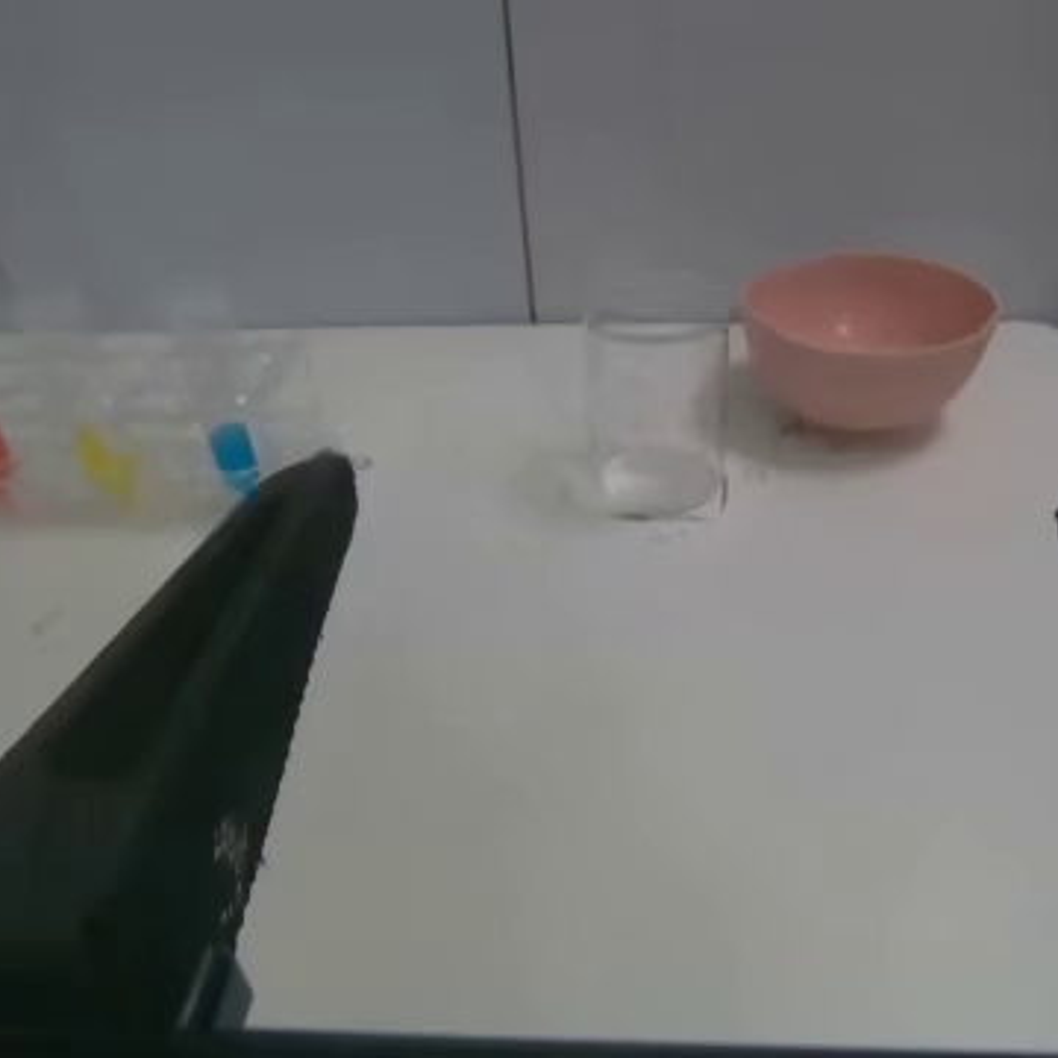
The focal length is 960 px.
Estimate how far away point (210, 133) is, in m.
0.638
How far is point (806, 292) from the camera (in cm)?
61.5
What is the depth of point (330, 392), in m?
0.641
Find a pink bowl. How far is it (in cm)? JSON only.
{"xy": [874, 324], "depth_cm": 61.8}
